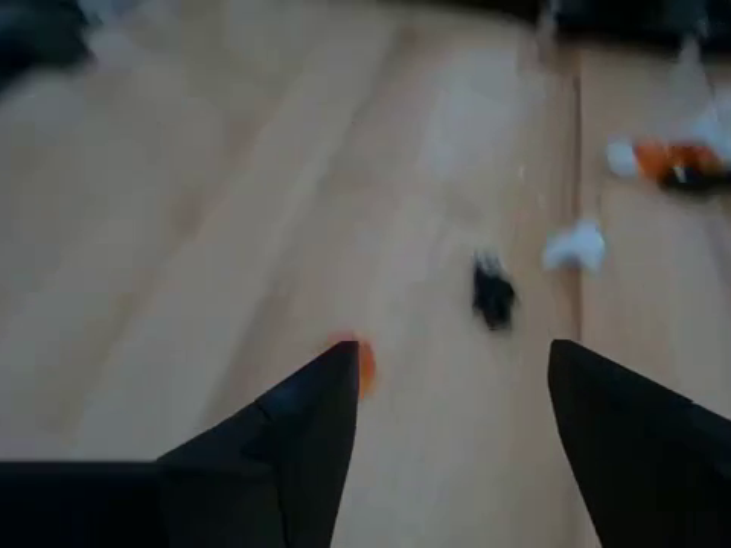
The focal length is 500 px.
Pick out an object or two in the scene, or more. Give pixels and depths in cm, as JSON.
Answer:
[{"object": "black trinket", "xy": [491, 289], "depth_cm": 21.2}]

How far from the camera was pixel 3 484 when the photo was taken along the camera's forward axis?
38 mm

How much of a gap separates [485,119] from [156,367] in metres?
0.230

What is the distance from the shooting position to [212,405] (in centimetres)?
18.9

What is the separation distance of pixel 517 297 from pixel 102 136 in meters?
0.242

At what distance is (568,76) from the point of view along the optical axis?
33.7 cm

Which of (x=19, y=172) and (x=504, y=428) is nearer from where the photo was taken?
(x=504, y=428)

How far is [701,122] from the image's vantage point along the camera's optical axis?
30.6cm

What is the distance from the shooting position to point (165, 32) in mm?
360

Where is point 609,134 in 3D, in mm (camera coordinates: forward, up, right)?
(297, 87, 153)

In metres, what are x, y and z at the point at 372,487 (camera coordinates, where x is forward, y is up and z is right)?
(0.170, -0.074, 0.003)

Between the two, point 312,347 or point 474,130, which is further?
point 474,130

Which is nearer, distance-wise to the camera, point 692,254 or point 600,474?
point 600,474

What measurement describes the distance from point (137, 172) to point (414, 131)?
154 millimetres

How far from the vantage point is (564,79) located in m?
0.334

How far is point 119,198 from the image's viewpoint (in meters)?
0.257

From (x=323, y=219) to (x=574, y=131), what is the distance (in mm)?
171

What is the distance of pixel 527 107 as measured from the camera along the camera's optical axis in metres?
0.314
